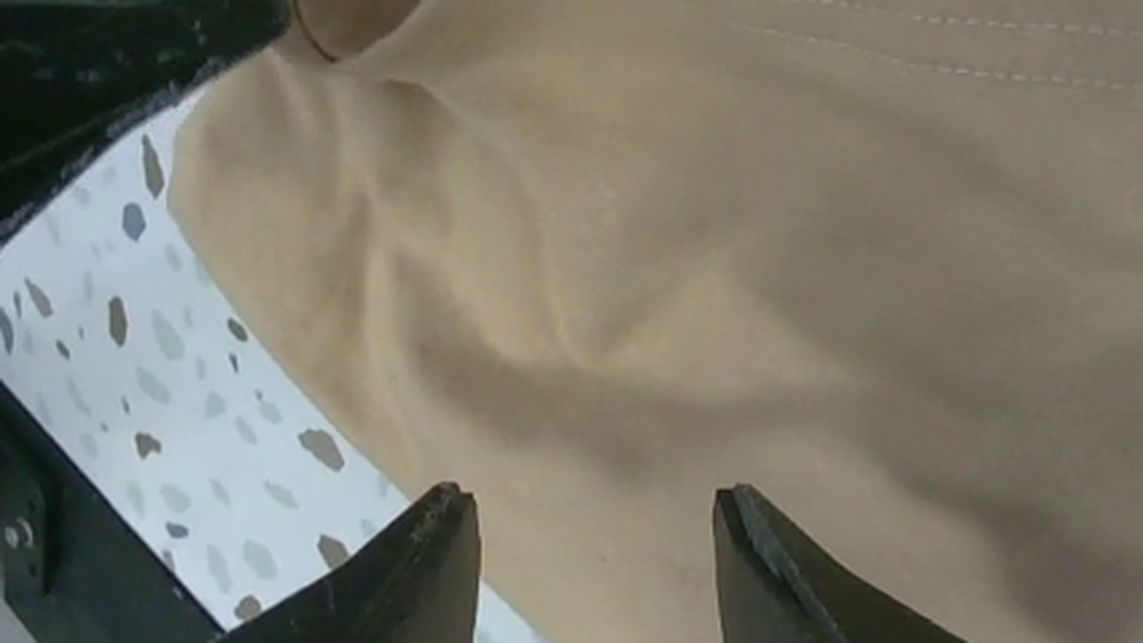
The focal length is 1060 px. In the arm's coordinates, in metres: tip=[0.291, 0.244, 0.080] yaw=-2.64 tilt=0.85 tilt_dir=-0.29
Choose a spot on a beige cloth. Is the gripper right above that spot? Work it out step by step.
Beige cloth: at (883, 119)
Spot straight below the gripper: (790, 400)
Gap right in the picture ≈ 0.015 m
Gap up in the picture ≈ 0.051 m
Picture right, in the arm's axes = (cos(yaw), sin(yaw)) = (cos(-2.64), sin(-2.64)) = (-0.877, -0.481)
Picture up, in the arm's axes = (-sin(yaw), cos(yaw)) = (0.481, -0.877)
Move = gap right × picture right + gap up × picture up = 0.015 × (-0.877, -0.481) + 0.051 × (0.481, -0.877) = (0.011, -0.052) m
Target = tip + move = (0.291, 0.244) + (0.011, -0.052) = (0.302, 0.192) m
Length of the move = √(0.011² + (-0.052)²) = 0.053 m
Lined up (within 0.02 m)? 0.053 ≥ 0.02, so no
